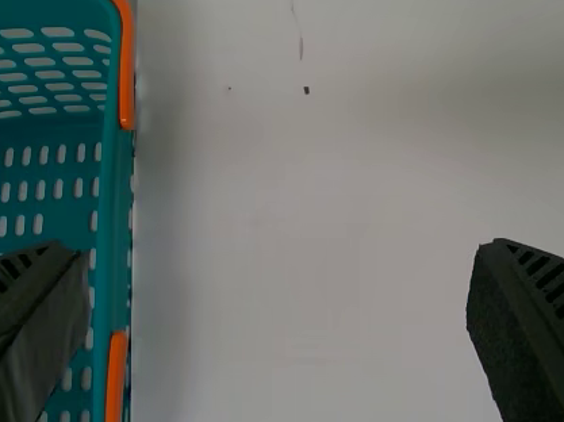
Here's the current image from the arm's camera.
Question: what depth is the spot at 528,208 at
Give it in cm. Reply in plain English.
Answer: The distance from the camera to the spot at 528,208 comes out to 36.3 centimeters.

Question: depth from camera for the spot at 465,395
Give it in cm. Reply in plain English.
Answer: The distance from the camera to the spot at 465,395 is 33.6 centimeters.

Question: Which is more close to camera, the spot at 83,401 or the spot at 480,27? Reply in plain English.
Answer: Comparing the spot at 83,401 with the spot at 480,27, the nearer to the camera is the spot at 480,27.

Question: Which of the spot at 43,207 or the spot at 48,306 is the shorter distance from the camera? Reply in plain English.
Answer: Of the spot at 43,207 and the spot at 48,306, the shallower in depth is the spot at 48,306.

Question: The spot at 41,350 is how far from the camera (cm)? Reply in plain English.
Answer: The estimated depth of the spot at 41,350 from the camera is 9.3 centimeters.

Question: What is the Euclidean distance between the spot at 43,207 and the spot at 48,306 (cm)? Reply in plain English.
Answer: Going straight from the spot at 43,207 to the spot at 48,306 covers 48.3 centimeters.

